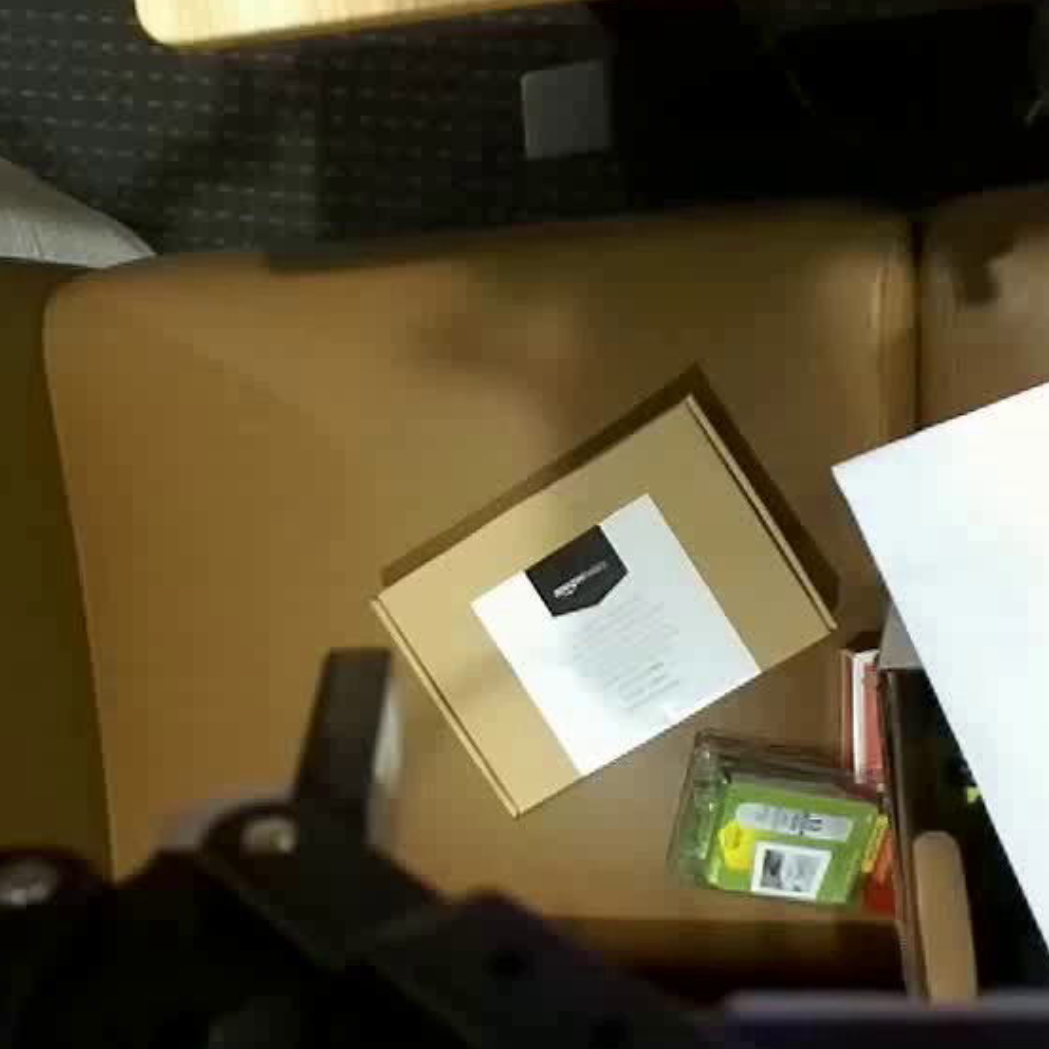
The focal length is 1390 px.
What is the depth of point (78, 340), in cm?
95.2
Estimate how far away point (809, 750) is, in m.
0.873
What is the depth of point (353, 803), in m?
0.127
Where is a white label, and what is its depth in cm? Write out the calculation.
Position in the image: (626, 662)
Edges: (527, 691), (705, 582)
Size in pixels = √((705 - 527)² + (691 - 582)²) = 209 px
True size ≈ 13.0 cm
Depth = focal length · true size / size in pixels = 1390 · 13.0 / 209 = 86.5 cm
